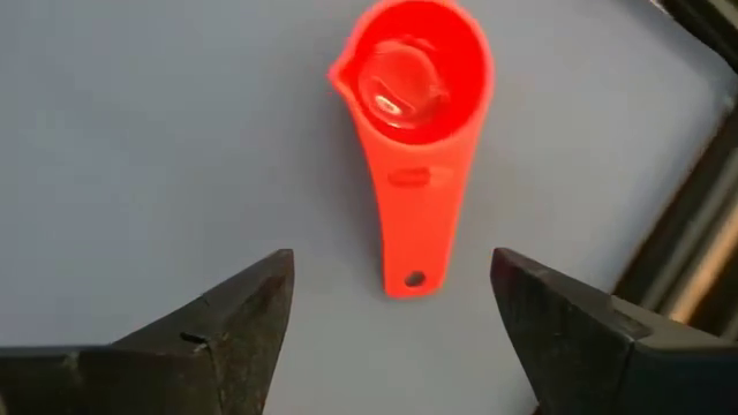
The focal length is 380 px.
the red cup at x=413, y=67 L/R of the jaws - Right.
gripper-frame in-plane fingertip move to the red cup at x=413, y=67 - 11 mm right, 56 mm up.
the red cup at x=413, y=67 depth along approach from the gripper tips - 96 mm.
